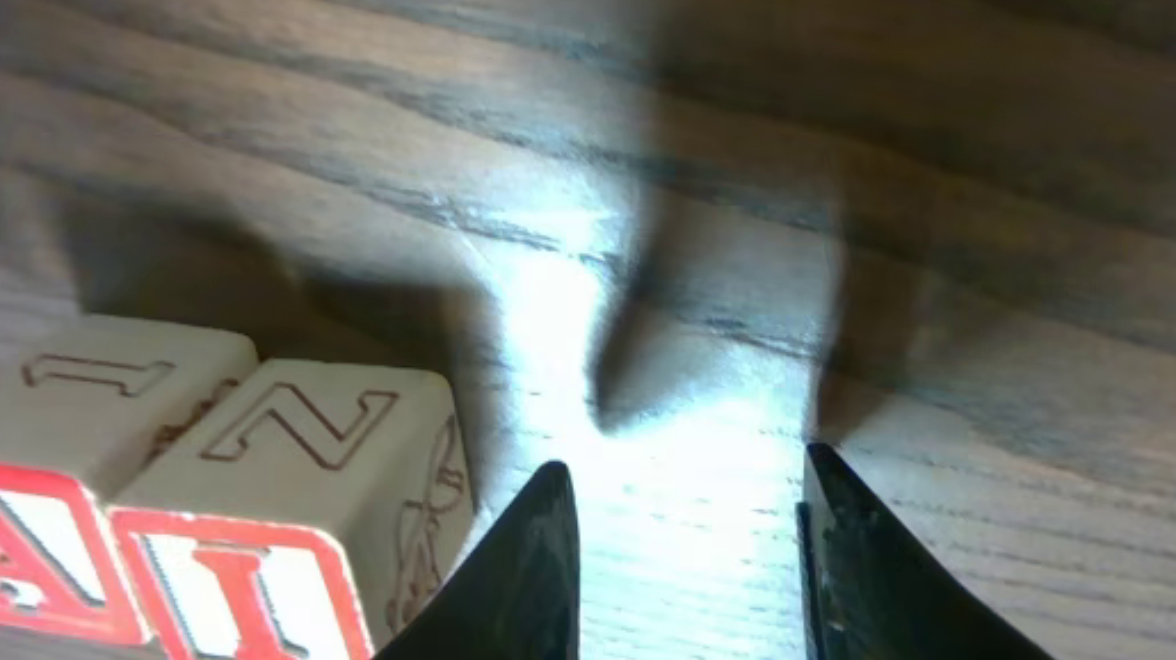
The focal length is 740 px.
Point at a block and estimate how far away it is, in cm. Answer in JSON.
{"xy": [293, 521], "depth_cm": 8.0}
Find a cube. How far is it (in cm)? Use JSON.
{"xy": [65, 421], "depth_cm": 8.9}
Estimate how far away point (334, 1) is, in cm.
8.5
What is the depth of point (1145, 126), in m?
0.08
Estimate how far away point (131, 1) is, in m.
0.09
